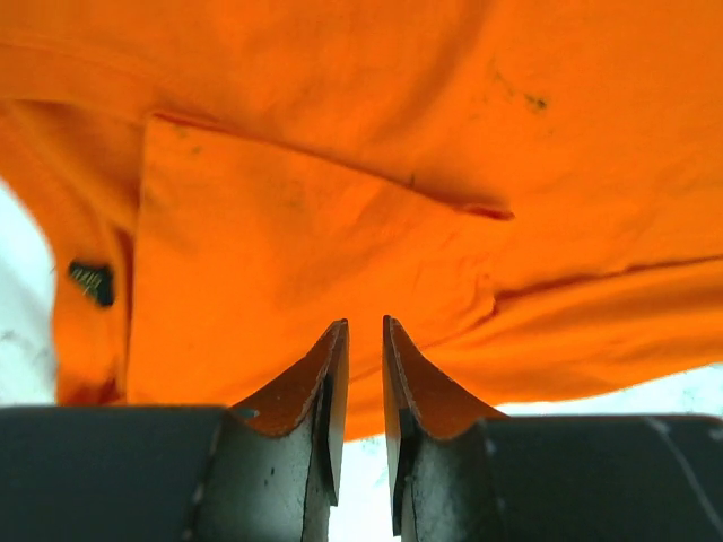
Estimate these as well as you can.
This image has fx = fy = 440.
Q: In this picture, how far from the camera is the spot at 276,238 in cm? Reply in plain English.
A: The spot at 276,238 is at a depth of 20.3 centimeters.
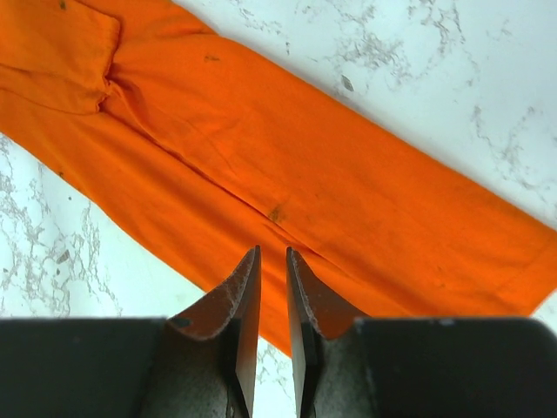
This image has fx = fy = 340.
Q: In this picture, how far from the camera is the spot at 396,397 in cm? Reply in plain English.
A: The spot at 396,397 is at a depth of 2.9 centimeters.
